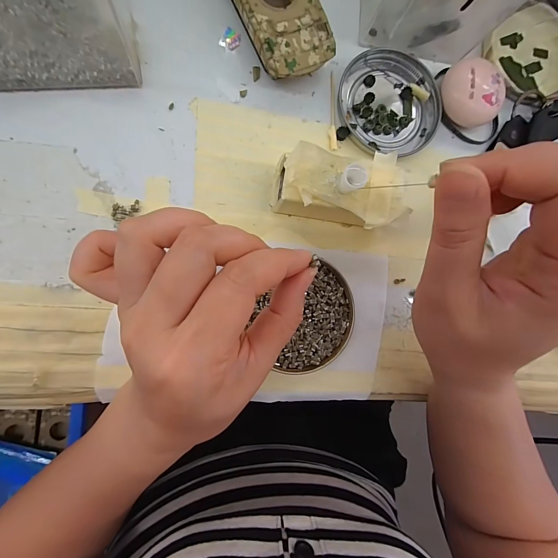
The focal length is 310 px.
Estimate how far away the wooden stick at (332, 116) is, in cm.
22.2
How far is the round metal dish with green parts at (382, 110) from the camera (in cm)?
22.8
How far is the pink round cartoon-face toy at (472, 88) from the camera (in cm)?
23.1
